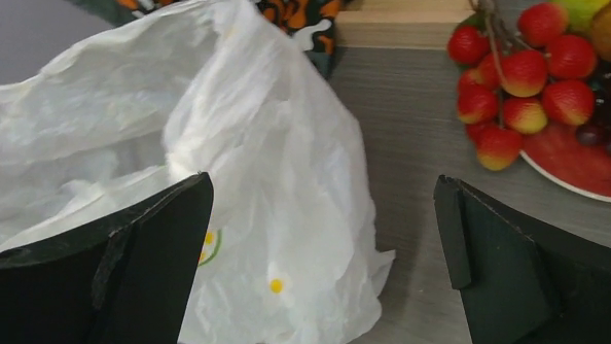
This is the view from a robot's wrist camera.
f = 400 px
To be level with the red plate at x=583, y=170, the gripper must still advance 4.6 in.
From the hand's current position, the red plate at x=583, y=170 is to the right.
